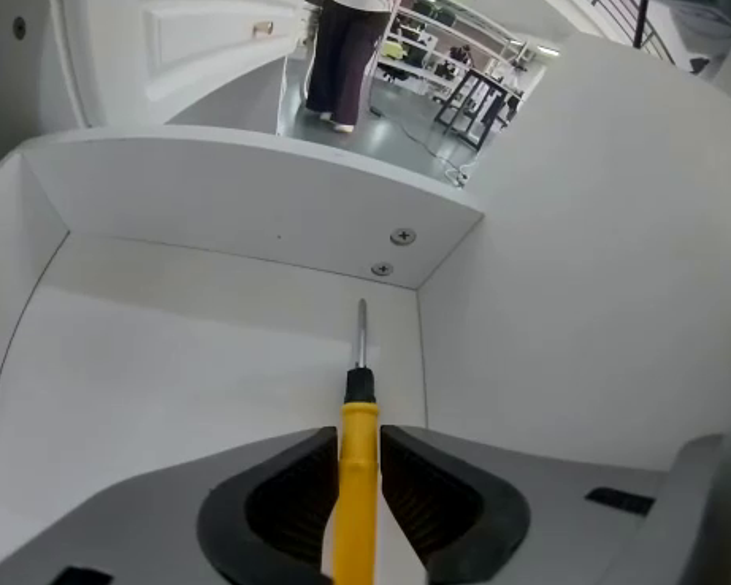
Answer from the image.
Comparing the spot at (389, 273) with the spot at (519, 392), the object at greater depth is the spot at (389, 273).
Between the spot at (411, 113) and the screwdriver at (355, 516), the object deeper in the scene is the spot at (411, 113).
Relative to the camera, the spot at (484, 370) is deeper than the spot at (543, 354) by 1.0 in.
distance from the spot at (389, 273) to the screwdriver at (355, 516) is roughly 5.4 in
